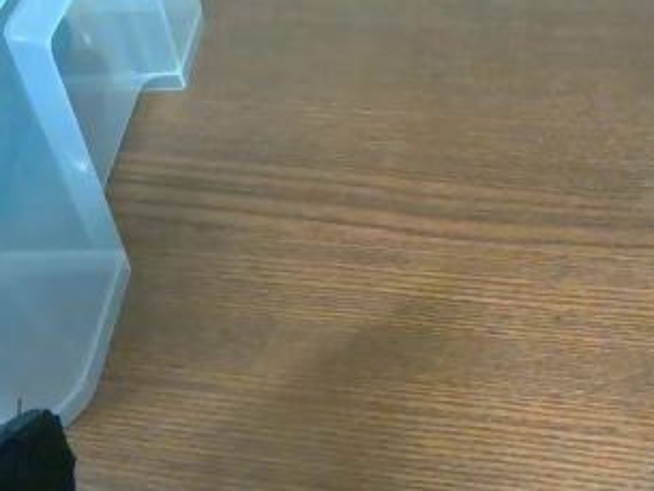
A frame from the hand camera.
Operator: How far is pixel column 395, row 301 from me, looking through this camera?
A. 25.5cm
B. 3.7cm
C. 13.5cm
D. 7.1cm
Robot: A.
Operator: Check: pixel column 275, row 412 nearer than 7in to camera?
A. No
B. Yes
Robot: A.
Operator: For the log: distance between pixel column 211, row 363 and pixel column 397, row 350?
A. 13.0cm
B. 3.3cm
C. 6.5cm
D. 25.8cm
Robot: C.
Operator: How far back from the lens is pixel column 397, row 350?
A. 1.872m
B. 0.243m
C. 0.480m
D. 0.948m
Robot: B.
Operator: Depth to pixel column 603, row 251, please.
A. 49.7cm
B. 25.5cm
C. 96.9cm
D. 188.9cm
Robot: B.
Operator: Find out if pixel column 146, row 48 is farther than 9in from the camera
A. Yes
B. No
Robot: A.
